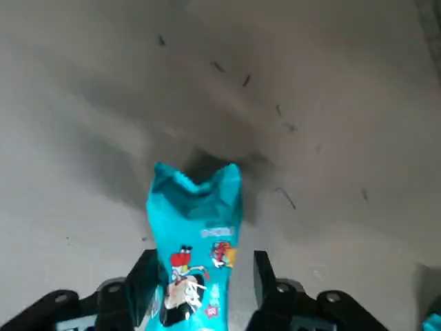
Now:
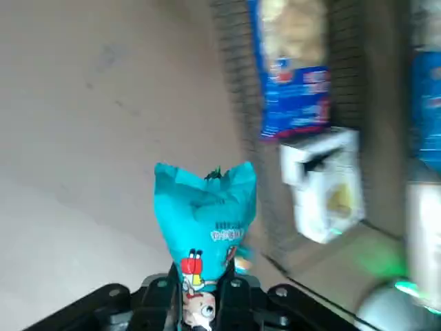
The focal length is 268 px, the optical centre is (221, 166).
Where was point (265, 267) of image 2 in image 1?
out of view
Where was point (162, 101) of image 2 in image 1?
[293, 48]
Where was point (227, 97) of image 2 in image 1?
[415, 17]
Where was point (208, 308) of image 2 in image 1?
moved
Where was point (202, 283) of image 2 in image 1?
moved
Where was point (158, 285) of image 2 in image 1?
on the gripper
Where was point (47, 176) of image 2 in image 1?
[112, 221]
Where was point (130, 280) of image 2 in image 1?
out of view
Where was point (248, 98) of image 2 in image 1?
out of view
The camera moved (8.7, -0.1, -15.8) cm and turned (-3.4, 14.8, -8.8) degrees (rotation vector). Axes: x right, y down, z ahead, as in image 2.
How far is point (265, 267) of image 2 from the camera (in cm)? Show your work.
Same point in image 1: out of view, so can't triangulate
Depth ≈ 45.1 cm
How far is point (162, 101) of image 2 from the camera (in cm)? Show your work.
Same point in image 1: (293, 48)
Lens distortion: small
With the camera's turn undone = (293, 48) rotated by (3.4, -14.8, 8.8) degrees = (241, 41)
Shift in x = 241 − 162 = 79 px
Pixels from centre = 241 − 221 = 20 px
Depth = (focal length × move right − pixels from centre × move ahead) / shift = (268 × 8.7 − 20 × (-15.8)) / 79 = (2331.6 − (-316)) / 79 = 2647.6 / 79 = 33.5 cm
